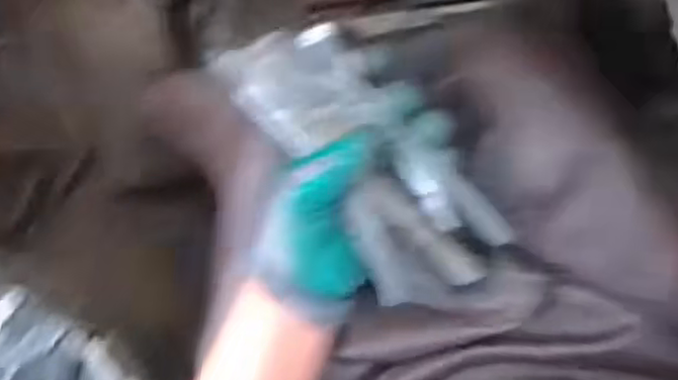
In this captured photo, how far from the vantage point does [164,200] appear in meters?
1.088

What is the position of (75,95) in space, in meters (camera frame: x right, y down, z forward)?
(-0.364, -0.131, 0.970)

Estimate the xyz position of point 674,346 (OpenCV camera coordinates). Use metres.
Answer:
(0.215, 0.100, 0.451)

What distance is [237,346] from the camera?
422mm

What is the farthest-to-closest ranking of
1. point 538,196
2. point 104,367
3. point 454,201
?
1. point 104,367
2. point 538,196
3. point 454,201

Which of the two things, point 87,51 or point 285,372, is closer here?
point 285,372

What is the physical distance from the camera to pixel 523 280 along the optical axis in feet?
1.383

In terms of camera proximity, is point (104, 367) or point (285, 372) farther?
point (104, 367)

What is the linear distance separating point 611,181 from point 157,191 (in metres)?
0.772

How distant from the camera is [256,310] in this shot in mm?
427

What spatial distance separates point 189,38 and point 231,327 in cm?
59.1

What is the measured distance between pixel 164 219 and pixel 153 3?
0.342 m

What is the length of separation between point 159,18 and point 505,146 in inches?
24.00

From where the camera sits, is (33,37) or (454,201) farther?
(33,37)

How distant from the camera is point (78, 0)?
3.275 feet

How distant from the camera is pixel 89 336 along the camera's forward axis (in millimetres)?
618

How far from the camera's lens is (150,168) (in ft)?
3.423

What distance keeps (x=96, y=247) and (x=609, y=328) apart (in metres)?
0.767

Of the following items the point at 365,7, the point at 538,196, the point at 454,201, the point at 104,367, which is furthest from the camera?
the point at 365,7

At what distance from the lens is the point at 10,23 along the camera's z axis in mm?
981

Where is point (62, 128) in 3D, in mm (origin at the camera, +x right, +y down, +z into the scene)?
(-369, -82, 936)

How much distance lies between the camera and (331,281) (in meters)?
0.416

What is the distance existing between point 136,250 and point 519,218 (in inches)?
29.60
